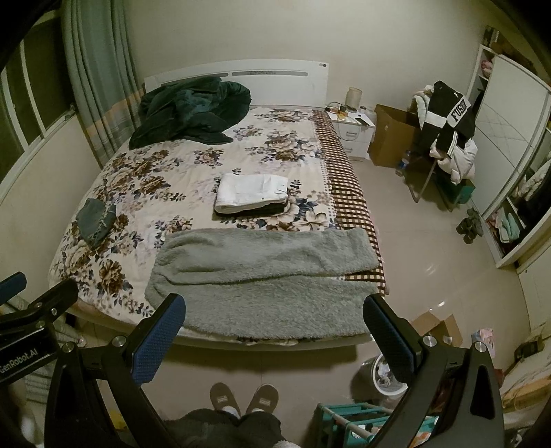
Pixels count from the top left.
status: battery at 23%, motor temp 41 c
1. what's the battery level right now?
23%
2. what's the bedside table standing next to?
it's next to the bed, with a cardboard box on its other side.
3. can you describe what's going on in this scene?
it's a bedroom seen from above, with a big bed covered in a floral sheet and some clothes and fabric lying on it. there's a curtain by the window on the left, and a white wardrobe and a chair piled with clothes on the right. someone in slippers is standing at the foot of the bed, and black gripper fingers show at the bottom corners.
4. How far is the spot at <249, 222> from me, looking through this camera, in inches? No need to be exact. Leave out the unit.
35
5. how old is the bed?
i can't tell the bed's age from a photo.
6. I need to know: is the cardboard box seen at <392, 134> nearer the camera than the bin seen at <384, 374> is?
no
